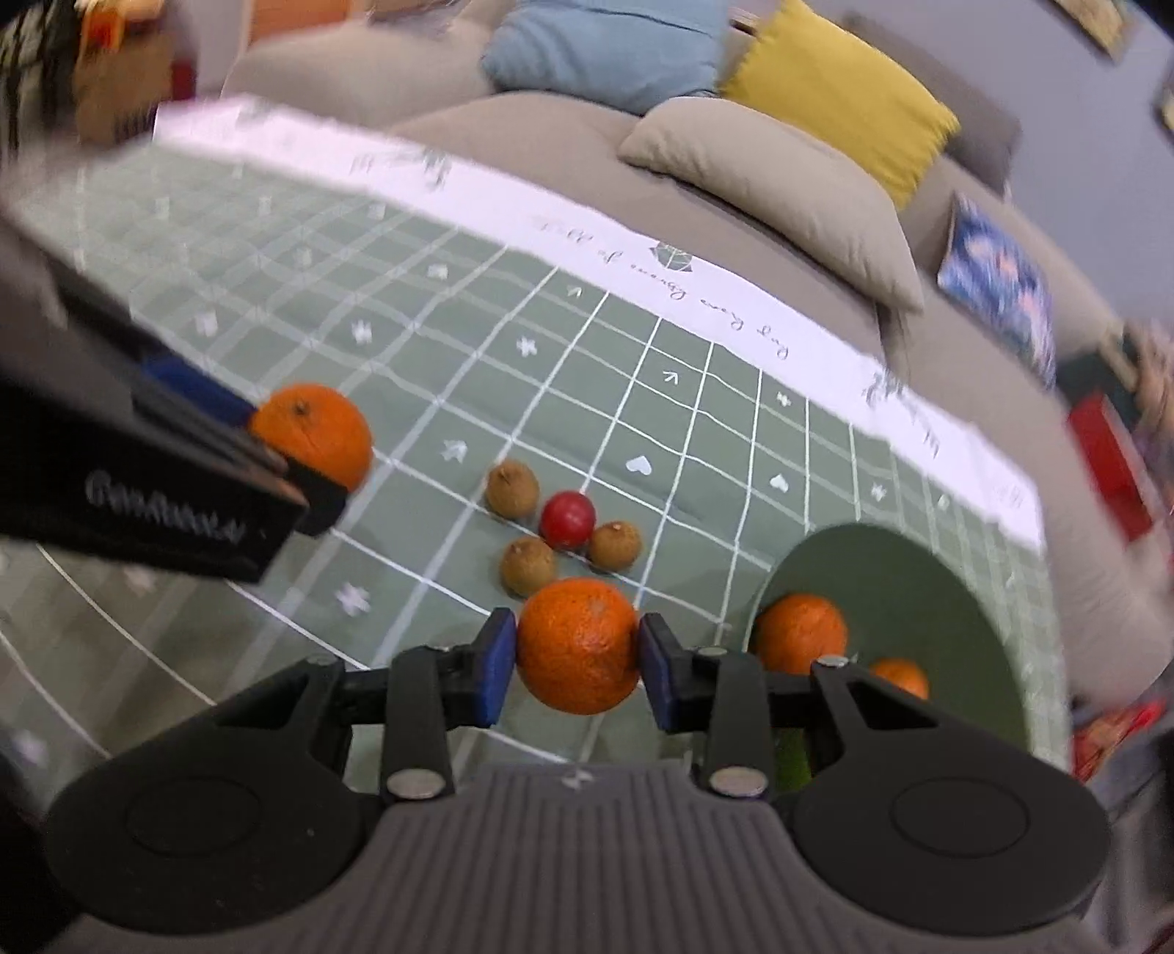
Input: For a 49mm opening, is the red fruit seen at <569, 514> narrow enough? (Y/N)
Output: Y
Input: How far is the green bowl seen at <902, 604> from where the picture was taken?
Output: 255mm
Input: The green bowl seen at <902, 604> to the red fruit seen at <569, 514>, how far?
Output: 186mm
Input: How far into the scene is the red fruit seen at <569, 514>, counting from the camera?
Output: 263mm
